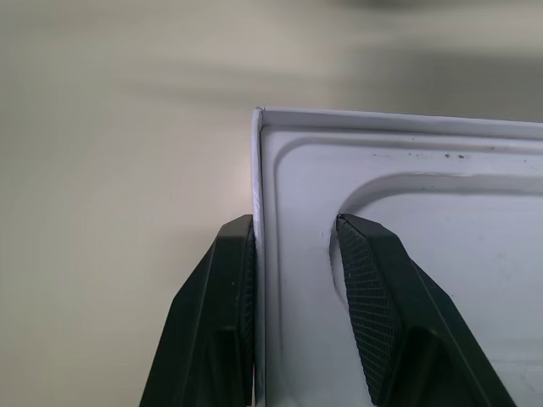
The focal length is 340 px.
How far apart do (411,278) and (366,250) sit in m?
0.011

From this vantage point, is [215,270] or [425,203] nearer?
[215,270]

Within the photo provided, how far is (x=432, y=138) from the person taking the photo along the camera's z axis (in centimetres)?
11.2

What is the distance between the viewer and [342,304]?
8.9cm

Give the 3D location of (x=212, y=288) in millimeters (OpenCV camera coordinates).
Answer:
(-11, 17, 66)

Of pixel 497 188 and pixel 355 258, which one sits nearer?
pixel 355 258

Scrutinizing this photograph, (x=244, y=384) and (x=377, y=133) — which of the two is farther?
(x=377, y=133)

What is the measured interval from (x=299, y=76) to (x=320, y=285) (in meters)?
0.085

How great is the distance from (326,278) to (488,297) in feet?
0.174

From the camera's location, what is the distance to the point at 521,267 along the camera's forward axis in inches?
4.22

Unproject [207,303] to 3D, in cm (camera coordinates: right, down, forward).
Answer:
(-1.1, 1.9, 6.3)

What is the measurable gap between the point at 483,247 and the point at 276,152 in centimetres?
7.5

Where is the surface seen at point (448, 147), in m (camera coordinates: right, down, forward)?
(0.061, -0.019, 0.112)

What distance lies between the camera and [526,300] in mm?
102

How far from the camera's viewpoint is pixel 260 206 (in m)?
0.096

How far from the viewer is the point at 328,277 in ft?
0.302

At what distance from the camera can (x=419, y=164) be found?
0.110 metres

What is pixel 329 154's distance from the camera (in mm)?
108

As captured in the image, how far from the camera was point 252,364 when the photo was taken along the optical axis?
6.9 cm

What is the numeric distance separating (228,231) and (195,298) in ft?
0.072
